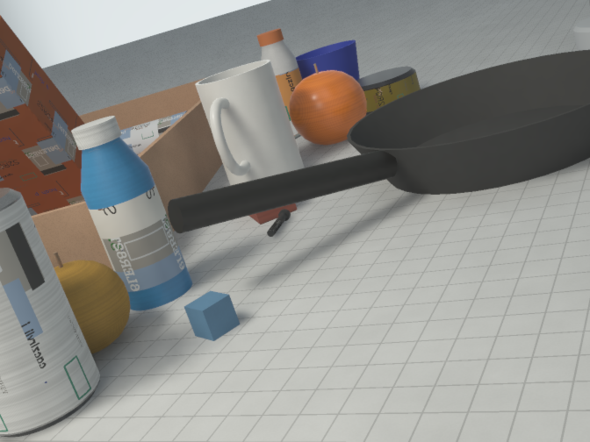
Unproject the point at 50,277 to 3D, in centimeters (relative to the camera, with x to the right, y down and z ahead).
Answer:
(-13.1, 3.0, 43.2)

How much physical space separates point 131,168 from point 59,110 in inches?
9.11

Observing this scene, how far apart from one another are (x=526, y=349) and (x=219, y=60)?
6.521 ft

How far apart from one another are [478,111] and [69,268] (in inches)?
16.35

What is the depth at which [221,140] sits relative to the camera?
71.6 centimetres

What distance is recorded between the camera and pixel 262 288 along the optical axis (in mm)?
523

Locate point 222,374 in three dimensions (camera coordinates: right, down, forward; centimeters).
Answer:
(-3.8, 8.2, 42.5)

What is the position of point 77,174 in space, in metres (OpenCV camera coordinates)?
(-0.200, -0.042, 0.743)

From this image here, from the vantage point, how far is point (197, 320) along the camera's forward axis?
473 mm

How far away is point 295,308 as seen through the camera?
18.80 inches

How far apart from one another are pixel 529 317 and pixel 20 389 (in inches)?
10.27

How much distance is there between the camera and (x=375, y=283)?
1.558 feet

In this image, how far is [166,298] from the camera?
0.55 metres

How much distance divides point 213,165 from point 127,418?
0.51 metres

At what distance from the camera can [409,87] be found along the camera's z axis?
920 millimetres

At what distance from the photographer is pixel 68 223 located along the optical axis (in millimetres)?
583

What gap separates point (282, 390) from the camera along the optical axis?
0.39 metres

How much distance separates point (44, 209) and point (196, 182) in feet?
0.49
